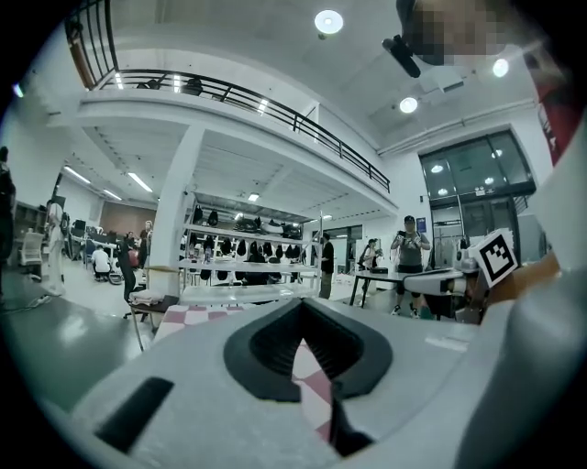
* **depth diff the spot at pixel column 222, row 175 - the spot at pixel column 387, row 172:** -1.45 meters
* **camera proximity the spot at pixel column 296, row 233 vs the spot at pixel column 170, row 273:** the spot at pixel column 170, row 273
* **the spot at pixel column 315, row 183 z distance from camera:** 3.07 meters
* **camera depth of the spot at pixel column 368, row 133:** 3.62 meters
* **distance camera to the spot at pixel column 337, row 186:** 2.61 meters
